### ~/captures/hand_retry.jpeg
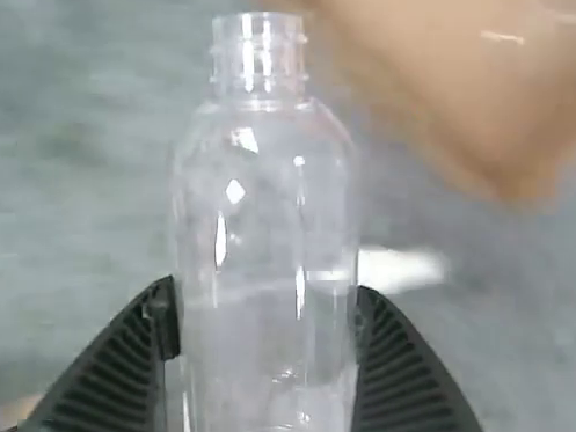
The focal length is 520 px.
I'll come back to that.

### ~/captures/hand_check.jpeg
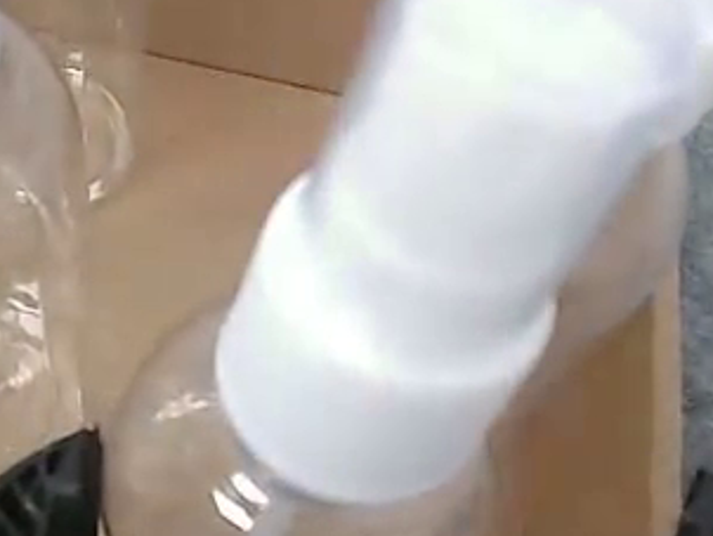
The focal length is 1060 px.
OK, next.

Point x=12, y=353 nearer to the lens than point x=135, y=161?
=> Yes.
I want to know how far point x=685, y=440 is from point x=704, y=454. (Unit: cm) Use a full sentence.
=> As the crow flies, point x=685, y=440 to point x=704, y=454 is 0.4 centimeters.
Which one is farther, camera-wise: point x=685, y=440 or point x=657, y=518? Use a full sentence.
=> Of point x=685, y=440 and point x=657, y=518, the one farther from the camera is point x=685, y=440.
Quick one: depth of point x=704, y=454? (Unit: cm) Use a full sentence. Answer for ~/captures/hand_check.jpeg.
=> Measured from the camera, point x=704, y=454 is 21.6 centimeters away.
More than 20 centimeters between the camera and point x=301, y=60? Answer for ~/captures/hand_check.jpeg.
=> Yes.
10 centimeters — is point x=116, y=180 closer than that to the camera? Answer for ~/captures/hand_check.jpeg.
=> No.
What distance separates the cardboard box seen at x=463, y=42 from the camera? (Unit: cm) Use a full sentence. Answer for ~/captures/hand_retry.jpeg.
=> The distance between the camera and the cardboard box seen at x=463, y=42 comes out to 24.9 centimeters.
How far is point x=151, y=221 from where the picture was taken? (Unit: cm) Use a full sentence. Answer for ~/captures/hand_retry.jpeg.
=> As far as I can tell, point x=151, y=221 is 24.8 centimeters from the camera.
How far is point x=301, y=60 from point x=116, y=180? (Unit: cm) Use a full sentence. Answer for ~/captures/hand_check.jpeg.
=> A straight line from point x=301, y=60 to point x=116, y=180 would be 5.0 centimeters long.
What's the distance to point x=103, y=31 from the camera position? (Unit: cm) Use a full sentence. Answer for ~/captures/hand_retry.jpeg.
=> Along the camera's viewing axis, point x=103, y=31 is 22.7 centimeters out.
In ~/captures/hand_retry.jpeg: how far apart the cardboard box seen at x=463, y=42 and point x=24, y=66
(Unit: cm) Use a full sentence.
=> The cardboard box seen at x=463, y=42 and point x=24, y=66 are 19.9 centimeters apart.
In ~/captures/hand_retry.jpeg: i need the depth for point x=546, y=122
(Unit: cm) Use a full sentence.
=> The depth of point x=546, y=122 is 25.7 centimeters.
